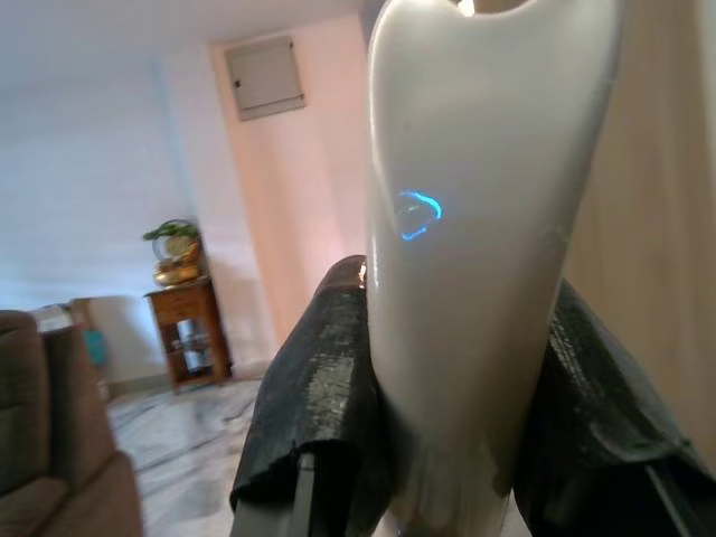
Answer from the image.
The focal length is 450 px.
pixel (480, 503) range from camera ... 0.068 meters
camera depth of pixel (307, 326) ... 0.065 meters
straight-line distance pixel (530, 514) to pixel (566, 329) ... 0.026 meters
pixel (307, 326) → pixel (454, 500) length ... 0.034 meters
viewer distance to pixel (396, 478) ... 0.065 meters
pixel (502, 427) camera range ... 0.061 meters
